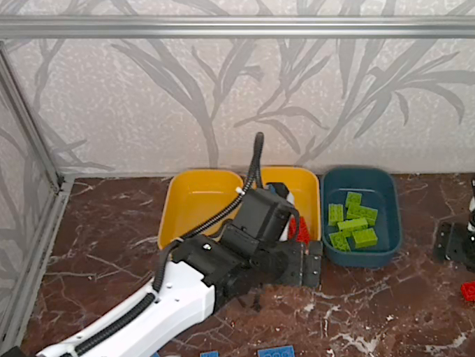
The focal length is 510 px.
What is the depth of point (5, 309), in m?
1.06
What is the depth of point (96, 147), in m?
1.21
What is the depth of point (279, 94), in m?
1.10
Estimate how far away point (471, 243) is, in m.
0.79
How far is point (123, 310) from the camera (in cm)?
51.2
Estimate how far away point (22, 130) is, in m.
1.12
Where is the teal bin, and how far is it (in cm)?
(376, 257), 107.7 cm
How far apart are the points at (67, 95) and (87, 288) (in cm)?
41.0
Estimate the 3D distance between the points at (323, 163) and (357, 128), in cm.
12.5
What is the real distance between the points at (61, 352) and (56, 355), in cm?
0.4
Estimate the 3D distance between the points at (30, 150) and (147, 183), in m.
0.26
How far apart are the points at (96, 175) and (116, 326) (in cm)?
85.2
